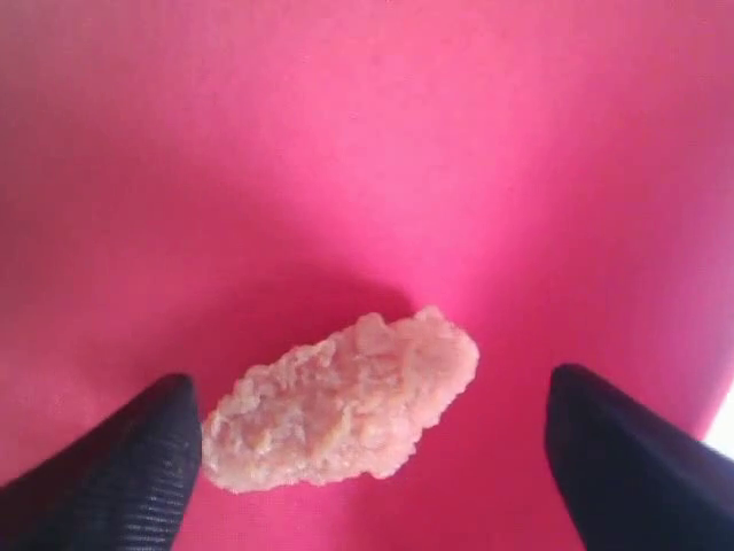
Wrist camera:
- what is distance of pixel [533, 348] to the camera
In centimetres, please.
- About 15.3 centimeters.
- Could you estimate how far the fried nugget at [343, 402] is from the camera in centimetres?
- About 13.6 centimeters.
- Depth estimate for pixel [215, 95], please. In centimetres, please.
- About 13.4 centimeters.
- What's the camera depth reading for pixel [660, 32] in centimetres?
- About 13.2 centimeters.
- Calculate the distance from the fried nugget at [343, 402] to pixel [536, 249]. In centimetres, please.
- About 6.2 centimeters.
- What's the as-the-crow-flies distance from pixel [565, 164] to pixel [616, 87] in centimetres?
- About 2.1 centimeters.
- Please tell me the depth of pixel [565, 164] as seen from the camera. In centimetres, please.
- About 14.0 centimeters.
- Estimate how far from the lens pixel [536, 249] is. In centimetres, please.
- About 14.6 centimeters.
